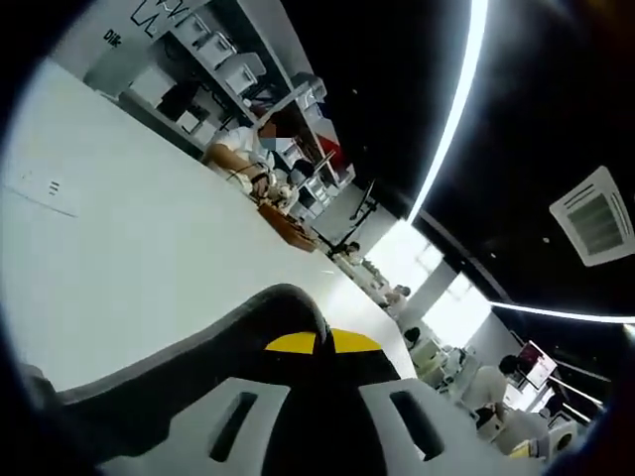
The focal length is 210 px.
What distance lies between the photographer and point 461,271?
16.616 ft

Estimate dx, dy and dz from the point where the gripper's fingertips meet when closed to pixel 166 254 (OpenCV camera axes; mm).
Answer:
(-184, -31, 79)

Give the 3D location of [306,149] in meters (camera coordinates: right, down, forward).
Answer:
(-0.264, -1.579, 3.491)

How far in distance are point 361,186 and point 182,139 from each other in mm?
5025

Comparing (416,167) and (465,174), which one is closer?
(465,174)

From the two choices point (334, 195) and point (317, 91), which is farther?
point (334, 195)

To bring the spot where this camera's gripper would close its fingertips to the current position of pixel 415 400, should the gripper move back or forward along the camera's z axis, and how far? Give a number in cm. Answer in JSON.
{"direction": "back", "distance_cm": 7.4}

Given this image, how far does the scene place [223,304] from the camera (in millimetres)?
228

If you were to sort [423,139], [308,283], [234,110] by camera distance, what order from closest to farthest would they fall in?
[308,283]
[234,110]
[423,139]

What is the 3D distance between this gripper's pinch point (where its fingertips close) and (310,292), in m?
0.449

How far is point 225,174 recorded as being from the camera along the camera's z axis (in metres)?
1.101

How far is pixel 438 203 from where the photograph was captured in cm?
414.0

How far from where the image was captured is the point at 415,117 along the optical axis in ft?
8.071

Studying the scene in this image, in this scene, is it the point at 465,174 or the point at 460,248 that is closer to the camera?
the point at 465,174

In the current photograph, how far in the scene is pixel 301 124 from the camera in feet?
8.648

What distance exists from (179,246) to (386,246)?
19.201 feet

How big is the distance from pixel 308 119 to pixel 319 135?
4.279ft

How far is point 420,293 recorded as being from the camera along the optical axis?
5275 millimetres

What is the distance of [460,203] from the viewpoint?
3483 mm

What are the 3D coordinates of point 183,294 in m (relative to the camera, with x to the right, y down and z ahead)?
(-0.145, 0.059, 0.181)

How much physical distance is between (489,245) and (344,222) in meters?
3.853

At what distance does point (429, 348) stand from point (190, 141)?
5.441m

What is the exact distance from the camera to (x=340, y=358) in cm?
8.3

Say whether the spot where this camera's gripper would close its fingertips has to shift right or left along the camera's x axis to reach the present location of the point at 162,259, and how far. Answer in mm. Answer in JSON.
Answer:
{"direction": "left", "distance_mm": 180}

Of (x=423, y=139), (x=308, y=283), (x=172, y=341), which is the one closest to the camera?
(x=172, y=341)

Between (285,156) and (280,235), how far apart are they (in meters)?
1.929

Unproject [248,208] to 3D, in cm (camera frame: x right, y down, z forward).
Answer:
(-30.5, -12.4, 84.4)
